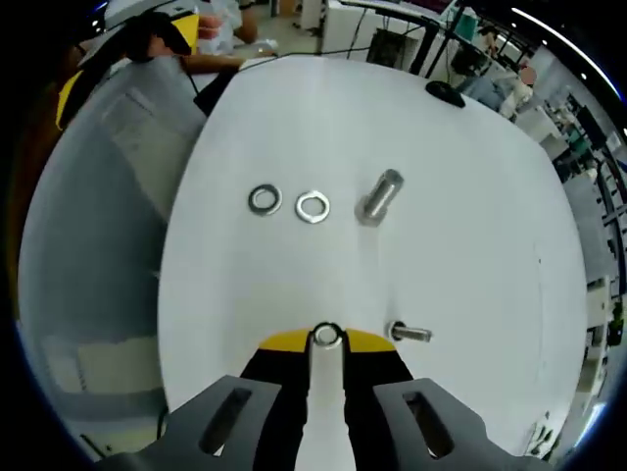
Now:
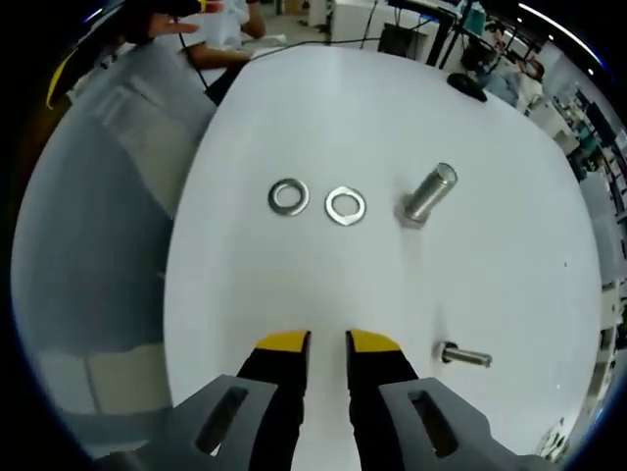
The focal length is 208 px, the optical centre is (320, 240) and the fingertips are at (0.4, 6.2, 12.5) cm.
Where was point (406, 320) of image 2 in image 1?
[363, 307]
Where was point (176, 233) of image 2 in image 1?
[170, 236]
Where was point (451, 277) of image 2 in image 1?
[405, 267]
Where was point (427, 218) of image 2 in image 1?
[384, 216]
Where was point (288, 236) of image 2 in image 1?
[265, 235]
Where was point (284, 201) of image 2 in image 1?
[261, 203]
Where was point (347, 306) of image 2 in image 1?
[316, 299]
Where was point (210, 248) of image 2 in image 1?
[200, 246]
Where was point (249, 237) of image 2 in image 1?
[232, 235]
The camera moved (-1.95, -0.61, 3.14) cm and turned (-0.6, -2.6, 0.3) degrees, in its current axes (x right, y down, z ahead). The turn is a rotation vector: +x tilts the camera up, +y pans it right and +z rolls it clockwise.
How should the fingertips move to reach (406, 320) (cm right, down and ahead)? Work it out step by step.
Match in image 1: (363, 307)
Lens distortion: too large to triangulate
Depth by eye ≈ 14.5 cm
Right of the camera ≈ 6.7 cm
Down from the camera ≈ 6.3 cm
From the fingertips = (right, down, depth) - fingertips = (6.7, 6.3, 14.5) - (0.4, 6.2, 12.5) = (6.3, 0.1, 2.0) cm
Between the fingers? no
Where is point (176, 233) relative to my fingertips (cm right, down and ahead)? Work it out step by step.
Match in image 1: (170, 236)
Lens distortion: too large to triangulate
Depth by eye ≈ 16.0 cm
Right of the camera ≈ -13.3 cm
Down from the camera ≈ -0.6 cm
From the fingertips = (right, down, depth) - fingertips = (-13.3, -0.6, 16.0) - (0.4, 6.2, 12.5) = (-13.7, -6.8, 3.5) cm
Between the fingers? no
